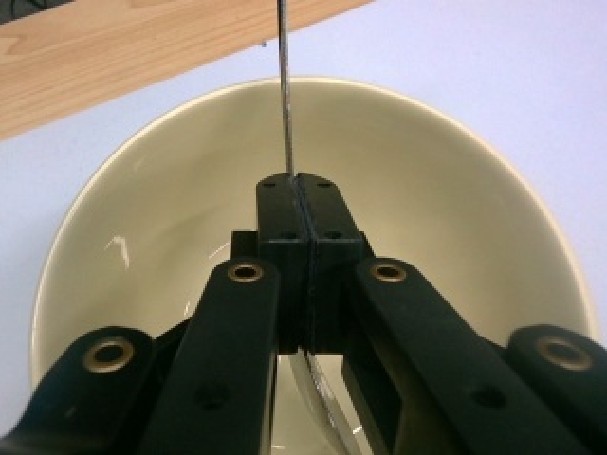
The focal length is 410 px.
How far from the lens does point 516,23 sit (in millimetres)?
233

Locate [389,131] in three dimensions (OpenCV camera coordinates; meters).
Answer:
(0.024, -0.027, 0.120)

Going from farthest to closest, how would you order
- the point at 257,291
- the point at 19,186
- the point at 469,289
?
the point at 19,186
the point at 469,289
the point at 257,291

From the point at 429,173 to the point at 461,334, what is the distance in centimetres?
6.7

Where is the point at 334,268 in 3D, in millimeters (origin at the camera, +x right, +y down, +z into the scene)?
(6, 8, 85)

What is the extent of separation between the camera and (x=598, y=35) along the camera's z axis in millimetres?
234

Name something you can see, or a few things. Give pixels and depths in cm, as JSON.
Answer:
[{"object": "spoon handle", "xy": [283, 95], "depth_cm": 11.6}, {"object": "bowl", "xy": [454, 200], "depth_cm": 12.0}]

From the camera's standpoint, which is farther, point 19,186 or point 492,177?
point 19,186

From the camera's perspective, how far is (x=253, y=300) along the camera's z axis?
0.069m

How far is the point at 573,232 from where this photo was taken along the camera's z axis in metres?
0.183

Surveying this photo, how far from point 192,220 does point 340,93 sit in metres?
0.060

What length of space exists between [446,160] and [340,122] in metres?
0.031

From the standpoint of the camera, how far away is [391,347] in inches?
2.51

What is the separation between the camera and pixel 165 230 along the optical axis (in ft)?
0.411

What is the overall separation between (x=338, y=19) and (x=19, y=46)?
0.612 ft

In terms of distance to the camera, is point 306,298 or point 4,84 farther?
point 4,84

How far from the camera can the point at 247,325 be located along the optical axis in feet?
0.208

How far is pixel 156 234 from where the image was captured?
0.122 m
